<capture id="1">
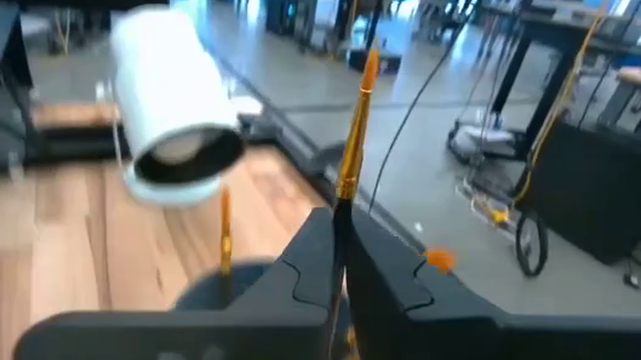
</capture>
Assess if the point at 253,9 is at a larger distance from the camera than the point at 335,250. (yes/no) yes
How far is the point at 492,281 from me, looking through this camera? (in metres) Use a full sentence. From where the picture was taken, the point at 492,281 is about 1.74 m away.
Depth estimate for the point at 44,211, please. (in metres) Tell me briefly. The point at 44,211 is at a depth of 0.37 m.
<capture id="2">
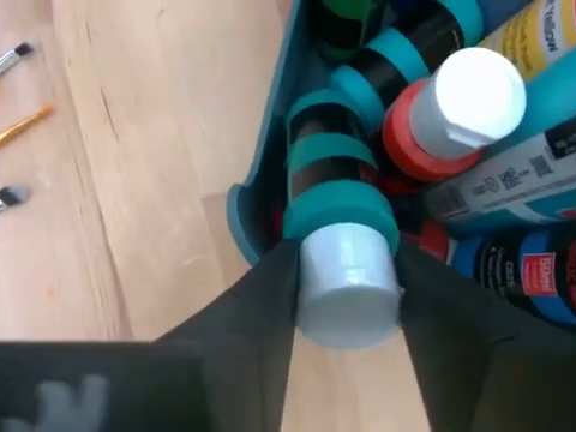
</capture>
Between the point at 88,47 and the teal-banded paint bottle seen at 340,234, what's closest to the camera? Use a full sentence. For the point at 88,47 versus the teal-banded paint bottle seen at 340,234, closer to the camera is the teal-banded paint bottle seen at 340,234.
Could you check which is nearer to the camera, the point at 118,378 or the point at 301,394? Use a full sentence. Looking at the point at 118,378 and the point at 301,394, what sits nearer the lens is the point at 118,378.
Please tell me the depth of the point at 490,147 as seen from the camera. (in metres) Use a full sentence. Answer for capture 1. Looking through the camera, the point at 490,147 is about 2.68 m away.
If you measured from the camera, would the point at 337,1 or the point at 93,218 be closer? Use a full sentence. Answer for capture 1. Out of the point at 337,1 and the point at 93,218, closest to the camera is the point at 93,218.
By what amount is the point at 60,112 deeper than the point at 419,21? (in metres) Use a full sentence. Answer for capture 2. The point at 60,112 sits deeper in the scene than the point at 419,21, by 0.03 m.
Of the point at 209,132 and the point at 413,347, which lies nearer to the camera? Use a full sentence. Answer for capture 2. Of the point at 209,132 and the point at 413,347, nearest the camera position is the point at 413,347.
